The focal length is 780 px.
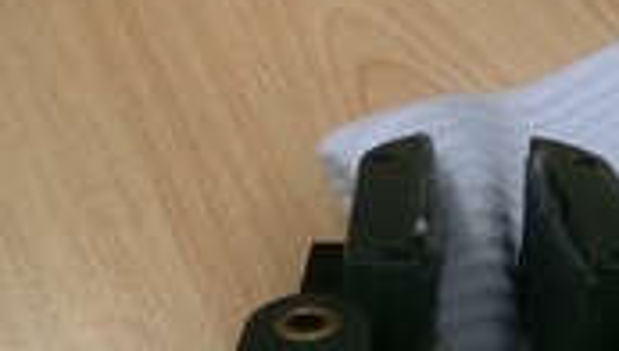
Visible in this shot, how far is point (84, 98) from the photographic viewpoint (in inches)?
6.04

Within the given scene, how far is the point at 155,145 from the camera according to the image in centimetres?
14.5

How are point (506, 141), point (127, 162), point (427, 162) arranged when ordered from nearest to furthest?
point (427, 162) → point (506, 141) → point (127, 162)

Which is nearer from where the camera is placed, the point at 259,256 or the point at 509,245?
the point at 509,245

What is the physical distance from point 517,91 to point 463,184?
35 mm

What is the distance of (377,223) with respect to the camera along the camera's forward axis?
8.3 cm

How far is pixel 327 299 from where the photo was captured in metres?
0.075

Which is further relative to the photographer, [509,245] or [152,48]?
[152,48]

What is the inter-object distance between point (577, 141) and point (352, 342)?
0.070 m

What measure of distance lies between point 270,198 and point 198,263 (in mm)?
16

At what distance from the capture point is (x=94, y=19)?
16.5 centimetres

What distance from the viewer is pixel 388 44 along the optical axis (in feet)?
0.497

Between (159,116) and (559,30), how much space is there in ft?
0.258

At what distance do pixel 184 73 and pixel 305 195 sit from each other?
0.123ft

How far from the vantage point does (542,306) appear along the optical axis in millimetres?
88

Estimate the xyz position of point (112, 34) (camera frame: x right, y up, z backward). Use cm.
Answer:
(-3.9, 2.8, -16.2)

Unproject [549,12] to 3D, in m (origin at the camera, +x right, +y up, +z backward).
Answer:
(0.048, 0.033, -0.151)

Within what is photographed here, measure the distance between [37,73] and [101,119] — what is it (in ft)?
0.062

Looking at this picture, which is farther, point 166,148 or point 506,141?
point 166,148

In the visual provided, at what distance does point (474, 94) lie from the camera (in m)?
0.136

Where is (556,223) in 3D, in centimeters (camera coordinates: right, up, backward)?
(2.8, -0.5, -8.4)

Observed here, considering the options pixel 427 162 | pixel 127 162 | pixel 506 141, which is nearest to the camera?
pixel 427 162

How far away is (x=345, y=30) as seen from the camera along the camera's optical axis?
155 millimetres
